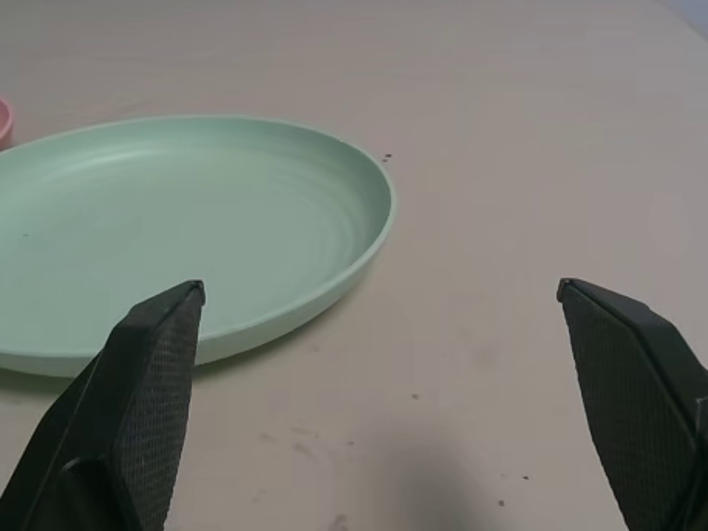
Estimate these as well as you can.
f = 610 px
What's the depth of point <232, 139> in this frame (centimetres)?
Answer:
30.0
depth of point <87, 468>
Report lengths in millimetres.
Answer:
77
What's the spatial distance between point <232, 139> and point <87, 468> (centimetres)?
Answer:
24.1
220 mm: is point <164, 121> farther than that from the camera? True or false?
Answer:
true
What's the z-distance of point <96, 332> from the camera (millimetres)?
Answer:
198
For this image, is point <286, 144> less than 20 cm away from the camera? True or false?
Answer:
false
